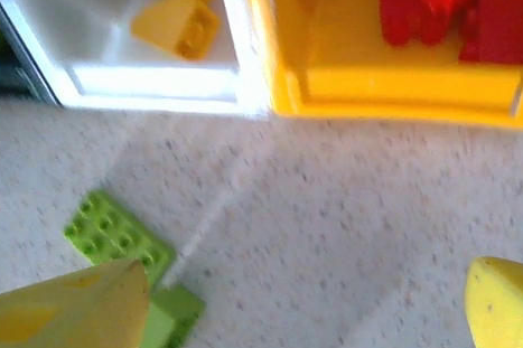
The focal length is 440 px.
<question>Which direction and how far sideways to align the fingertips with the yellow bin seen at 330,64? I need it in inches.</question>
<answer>Right 0.5 inches</answer>
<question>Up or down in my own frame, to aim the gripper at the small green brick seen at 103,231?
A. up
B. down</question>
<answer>B</answer>
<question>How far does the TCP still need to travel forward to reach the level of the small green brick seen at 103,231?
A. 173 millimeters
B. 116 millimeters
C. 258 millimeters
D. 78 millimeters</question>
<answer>B</answer>
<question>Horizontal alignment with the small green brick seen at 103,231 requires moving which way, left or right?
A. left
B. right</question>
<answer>A</answer>
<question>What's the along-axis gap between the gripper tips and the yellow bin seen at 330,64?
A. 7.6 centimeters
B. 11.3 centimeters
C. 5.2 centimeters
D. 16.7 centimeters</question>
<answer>B</answer>
